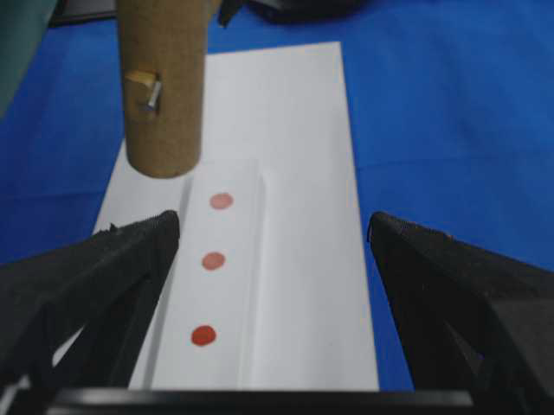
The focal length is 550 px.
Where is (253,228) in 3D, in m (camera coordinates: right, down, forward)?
(-0.011, 0.018, 0.410)

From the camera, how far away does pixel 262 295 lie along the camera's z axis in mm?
390

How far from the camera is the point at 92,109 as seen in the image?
0.586 m

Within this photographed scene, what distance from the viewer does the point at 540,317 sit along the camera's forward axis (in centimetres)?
8.9

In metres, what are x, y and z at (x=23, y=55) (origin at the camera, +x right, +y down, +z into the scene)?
(-0.296, -0.181, 0.664)

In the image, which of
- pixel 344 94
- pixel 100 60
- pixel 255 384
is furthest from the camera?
pixel 100 60

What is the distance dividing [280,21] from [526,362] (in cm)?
62.6

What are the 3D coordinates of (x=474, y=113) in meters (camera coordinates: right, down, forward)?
(0.187, -0.083, 0.498)

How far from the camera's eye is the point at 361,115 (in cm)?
51.8

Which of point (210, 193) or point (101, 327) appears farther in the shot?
point (210, 193)

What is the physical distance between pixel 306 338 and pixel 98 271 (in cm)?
26.9

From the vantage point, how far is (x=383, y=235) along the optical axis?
0.150 m

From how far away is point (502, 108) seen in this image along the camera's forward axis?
49.8 centimetres

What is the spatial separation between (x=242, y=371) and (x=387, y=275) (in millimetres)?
206

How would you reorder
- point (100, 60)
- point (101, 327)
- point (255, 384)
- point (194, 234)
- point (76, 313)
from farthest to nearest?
point (100, 60) → point (194, 234) → point (255, 384) → point (101, 327) → point (76, 313)

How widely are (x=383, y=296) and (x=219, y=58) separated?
36.0cm

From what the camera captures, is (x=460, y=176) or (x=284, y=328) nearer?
(x=284, y=328)

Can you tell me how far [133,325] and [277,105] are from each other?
431 millimetres

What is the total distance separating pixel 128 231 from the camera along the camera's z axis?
0.453 ft

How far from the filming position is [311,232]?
42.5cm

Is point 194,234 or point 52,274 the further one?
point 194,234

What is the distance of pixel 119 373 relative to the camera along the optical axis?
0.126 meters

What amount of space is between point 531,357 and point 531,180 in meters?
0.388
